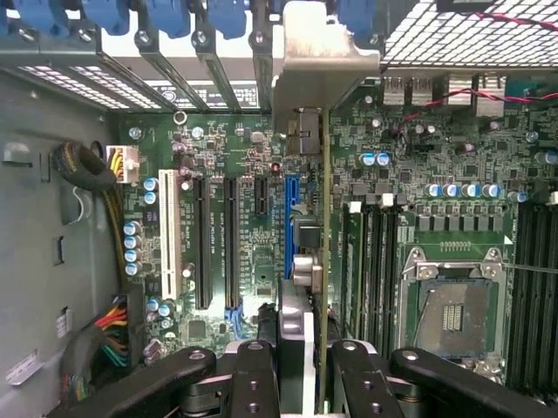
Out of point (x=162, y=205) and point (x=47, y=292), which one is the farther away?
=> point (x=162, y=205)
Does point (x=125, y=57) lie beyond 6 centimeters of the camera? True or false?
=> true
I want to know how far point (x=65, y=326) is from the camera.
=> 18.3 centimeters
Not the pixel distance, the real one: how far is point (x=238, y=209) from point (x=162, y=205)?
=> 4.9 centimeters
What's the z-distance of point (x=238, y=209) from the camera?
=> 23.4 centimeters
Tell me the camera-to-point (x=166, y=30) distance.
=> 11.3 centimeters
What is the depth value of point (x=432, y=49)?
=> 16.7 centimeters
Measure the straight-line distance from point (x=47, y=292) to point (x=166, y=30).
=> 13.8 centimeters
